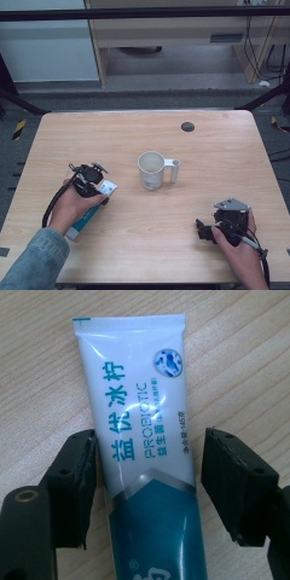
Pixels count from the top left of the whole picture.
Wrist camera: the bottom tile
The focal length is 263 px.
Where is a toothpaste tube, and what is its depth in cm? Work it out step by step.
Position in the image: (138, 411)
Edges: (99, 452), (188, 445)
Apparent size = √((188 - 99)² + (452 - 445)²) = 89 px
Physical size ≈ 2.9 cm
Depth = focal length × physical size / apparent size = 263 × 2.9 / 89 = 8.6 cm
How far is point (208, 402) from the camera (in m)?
0.115
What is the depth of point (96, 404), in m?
0.086
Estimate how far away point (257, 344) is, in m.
0.116
